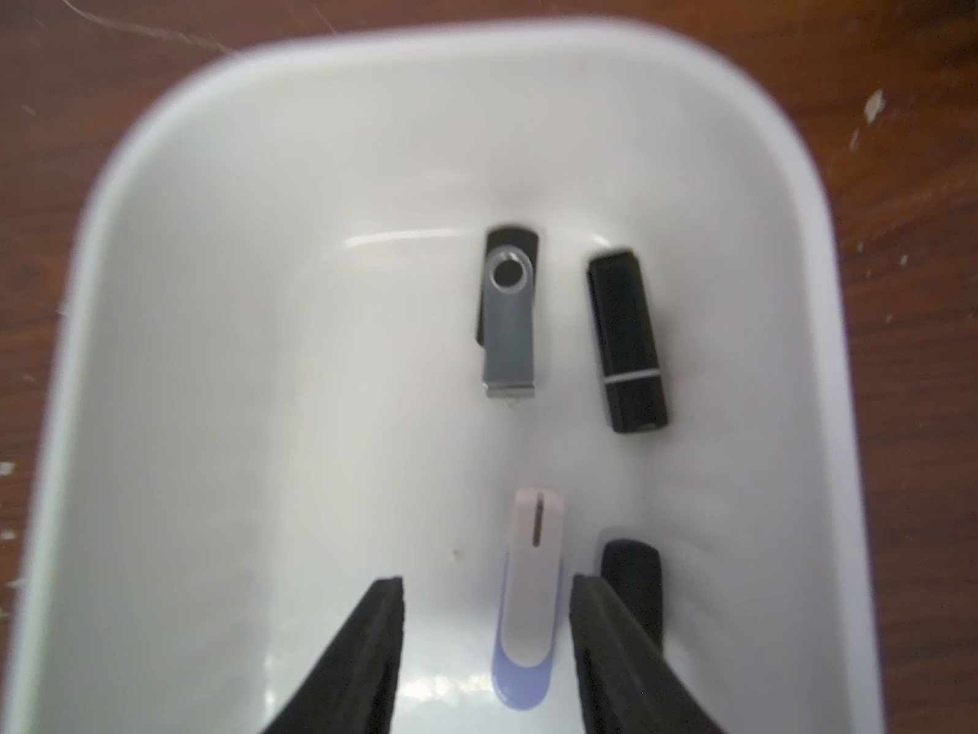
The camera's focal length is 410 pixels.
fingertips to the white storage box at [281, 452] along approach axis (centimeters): 6
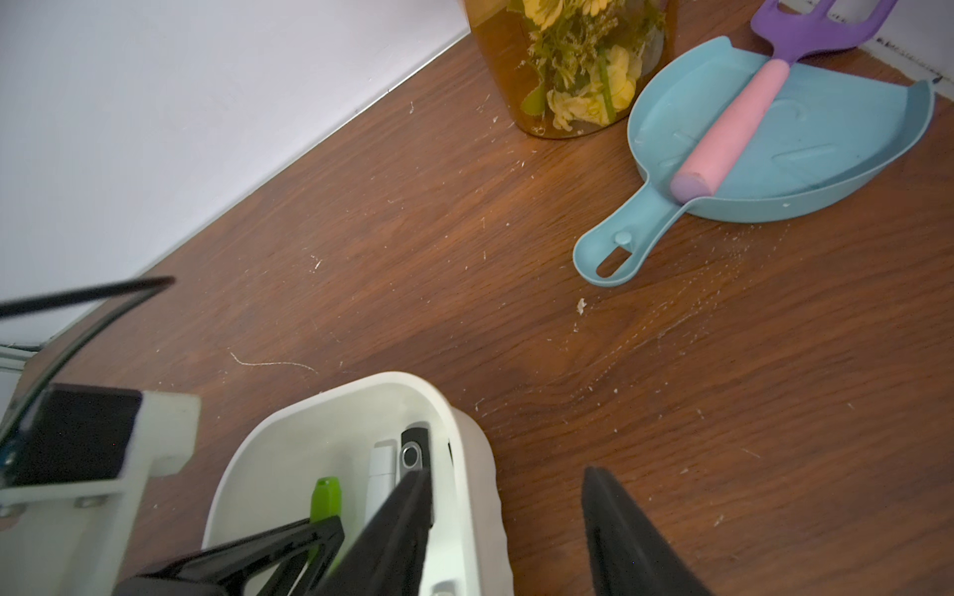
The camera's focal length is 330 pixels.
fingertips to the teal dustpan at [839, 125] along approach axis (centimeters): 16
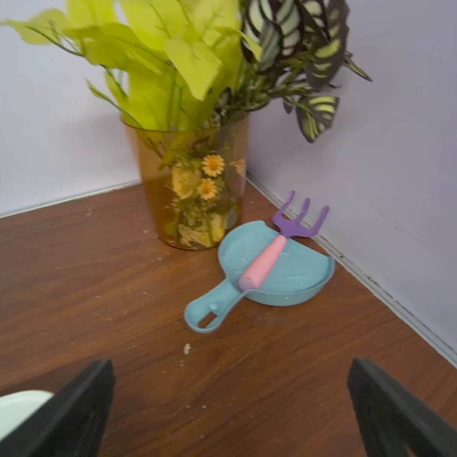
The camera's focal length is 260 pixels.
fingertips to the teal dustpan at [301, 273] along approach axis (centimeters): 23
